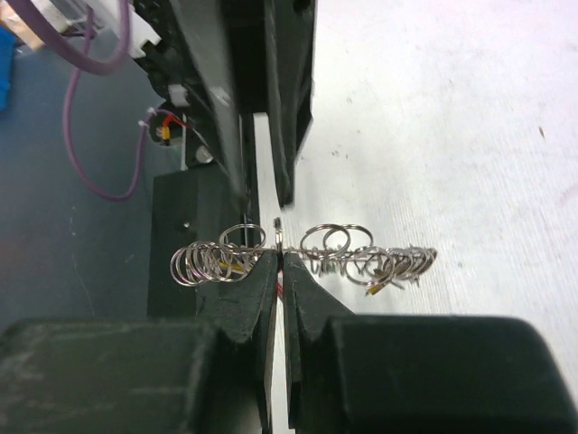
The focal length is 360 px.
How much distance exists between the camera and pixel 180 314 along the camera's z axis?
44.3cm

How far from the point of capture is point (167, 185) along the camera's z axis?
51.7 centimetres

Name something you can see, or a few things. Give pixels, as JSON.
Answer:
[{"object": "keys", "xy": [375, 287]}]

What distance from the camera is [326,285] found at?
41.0 cm

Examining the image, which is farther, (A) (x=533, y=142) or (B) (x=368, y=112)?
(B) (x=368, y=112)

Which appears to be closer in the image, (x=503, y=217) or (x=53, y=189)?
(x=503, y=217)

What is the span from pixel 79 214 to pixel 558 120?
65.9 cm

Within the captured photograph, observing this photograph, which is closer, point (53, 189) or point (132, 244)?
point (132, 244)

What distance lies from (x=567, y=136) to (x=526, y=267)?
0.535 feet

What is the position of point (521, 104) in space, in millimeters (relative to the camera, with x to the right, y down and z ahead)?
(283, -134, 424)

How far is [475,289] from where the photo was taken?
1.207 ft

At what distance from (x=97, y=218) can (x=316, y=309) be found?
1.757ft

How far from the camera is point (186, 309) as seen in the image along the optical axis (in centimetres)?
44.3

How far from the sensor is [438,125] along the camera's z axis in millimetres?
443

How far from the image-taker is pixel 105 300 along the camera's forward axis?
47.9cm

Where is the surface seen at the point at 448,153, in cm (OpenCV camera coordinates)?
(19.4, -7.5, 42.7)

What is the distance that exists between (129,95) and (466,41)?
0.532m

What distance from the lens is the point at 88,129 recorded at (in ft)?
1.989
